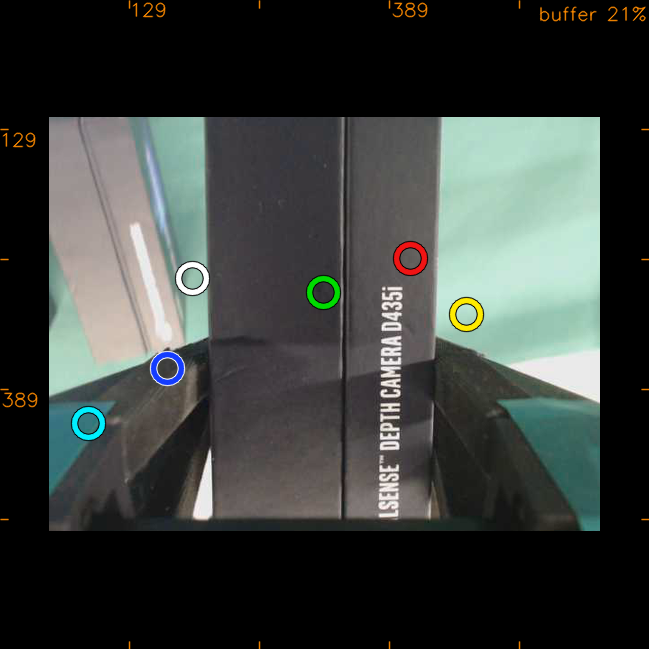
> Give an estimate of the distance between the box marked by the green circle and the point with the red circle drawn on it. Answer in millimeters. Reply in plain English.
Between the box marked by the green circle and the point with the red circle drawn on it, the distance is 21 mm.
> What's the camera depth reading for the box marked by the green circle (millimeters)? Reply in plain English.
In camera coordinates, the box marked by the green circle has a depth of 131 mm.
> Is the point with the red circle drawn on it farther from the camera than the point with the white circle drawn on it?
no
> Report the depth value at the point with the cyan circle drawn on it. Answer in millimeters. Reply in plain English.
The point with the cyan circle drawn on it sits 101 mm from the camera.
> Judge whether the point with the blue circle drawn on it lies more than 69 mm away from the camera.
yes
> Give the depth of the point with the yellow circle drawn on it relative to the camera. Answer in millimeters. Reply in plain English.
In this image, the depth of the point with the yellow circle drawn on it is roughly 491 mm.
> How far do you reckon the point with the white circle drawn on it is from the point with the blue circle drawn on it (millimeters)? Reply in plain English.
Going straight from the point with the white circle drawn on it to the point with the blue circle drawn on it covers 302 mm.
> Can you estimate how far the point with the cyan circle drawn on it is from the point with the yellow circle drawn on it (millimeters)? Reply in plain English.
A straight line from the point with the yellow circle drawn on it to the point with the cyan circle drawn on it would be 424 mm long.
